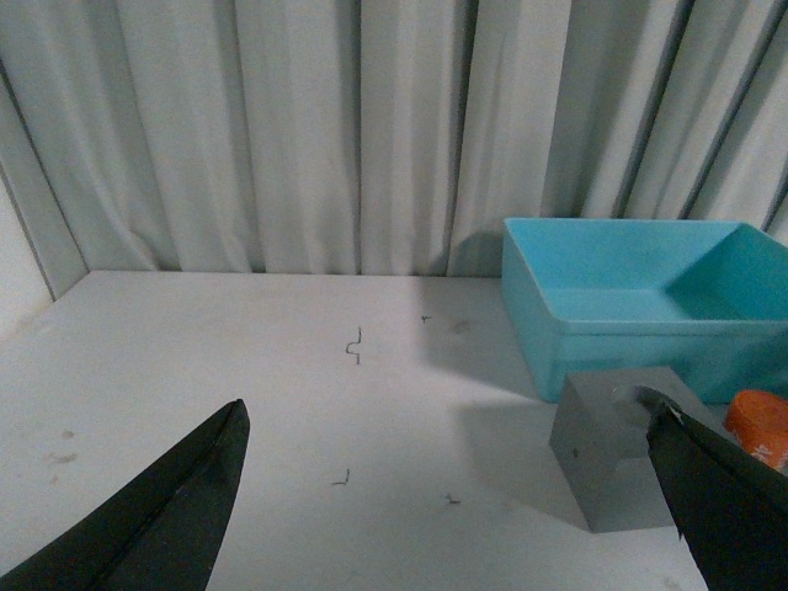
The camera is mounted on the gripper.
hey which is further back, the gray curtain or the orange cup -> the gray curtain
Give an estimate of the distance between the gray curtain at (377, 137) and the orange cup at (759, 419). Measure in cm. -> 45 cm
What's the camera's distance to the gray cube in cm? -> 34 cm
